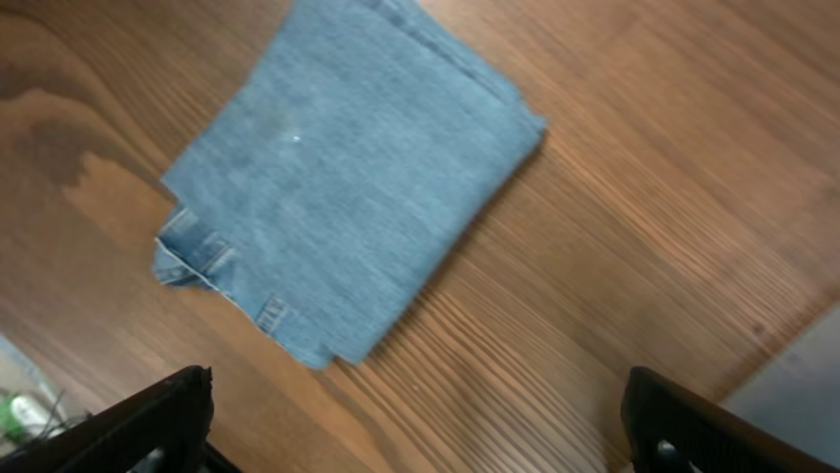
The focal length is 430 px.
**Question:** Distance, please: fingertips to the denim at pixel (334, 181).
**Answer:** 7.4 inches

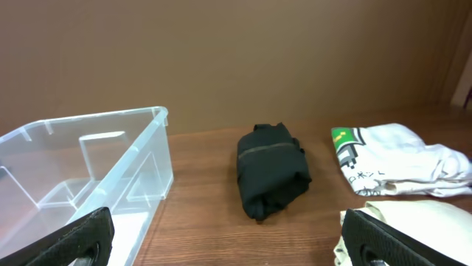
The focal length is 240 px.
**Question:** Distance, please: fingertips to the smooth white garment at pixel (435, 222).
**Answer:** 9.3 inches

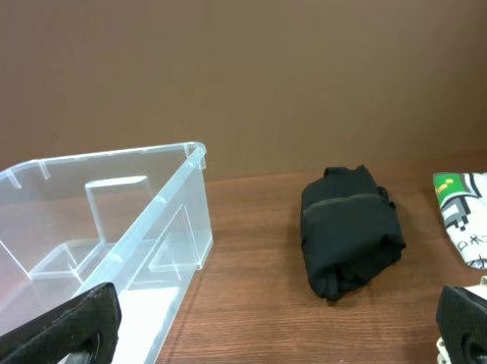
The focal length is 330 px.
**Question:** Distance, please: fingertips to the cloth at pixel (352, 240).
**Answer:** 9.3 inches

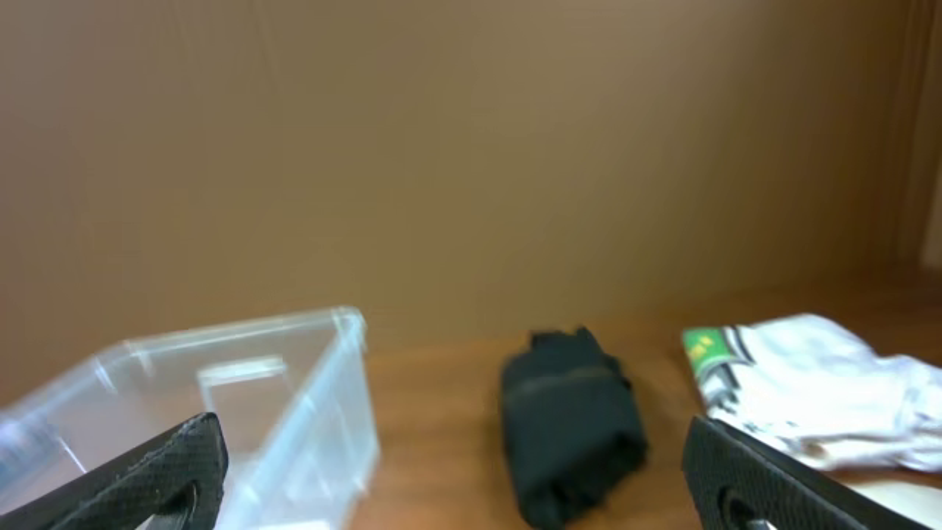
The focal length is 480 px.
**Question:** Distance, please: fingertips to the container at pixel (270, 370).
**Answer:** 16.4 inches

